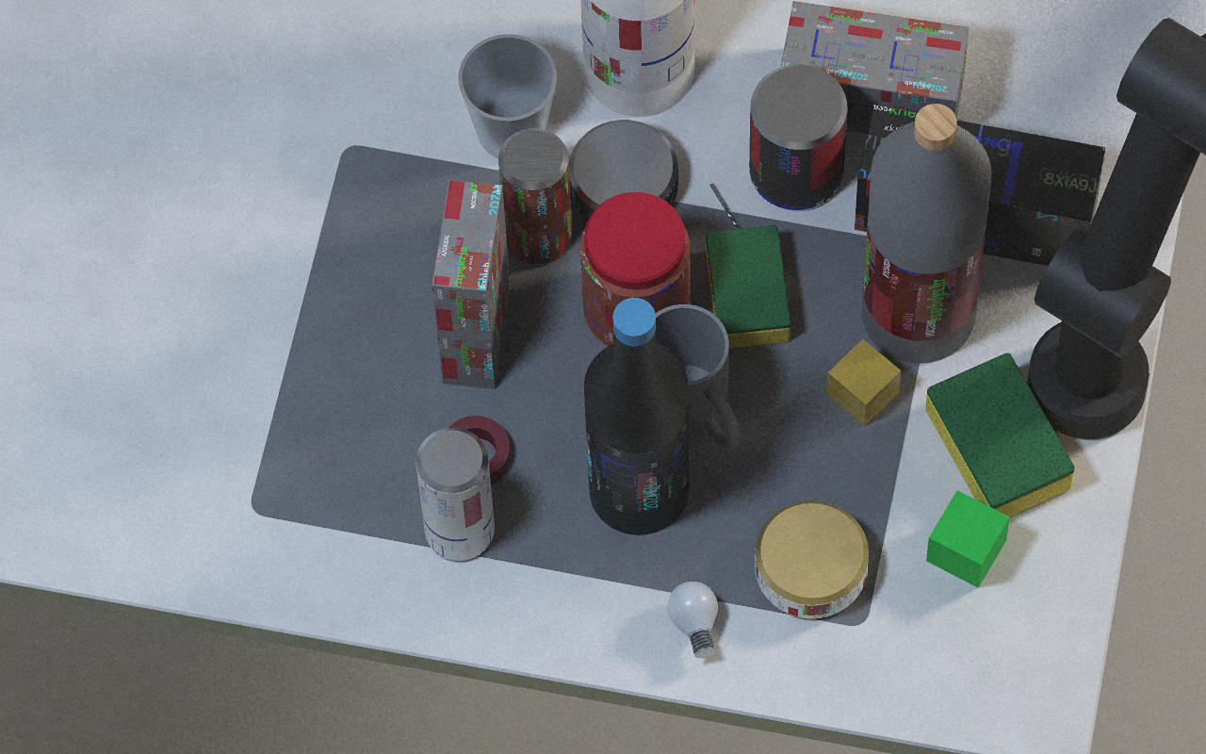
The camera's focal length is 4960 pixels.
Q1. what depth is the cube at x=968, y=538 at
Report lengths in metres. Return JSON.
A1. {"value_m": 3.70}

Q2. Distance between the block at x=863, y=382 and the cube at x=968, y=538 please
Report lengths in metres. Return JSON.
A2. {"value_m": 0.15}

Q3. dist the spot at pixel x=954, y=61 to the bulb at x=694, y=614? Report lengths in metres. Return JSON.
A3. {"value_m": 0.49}

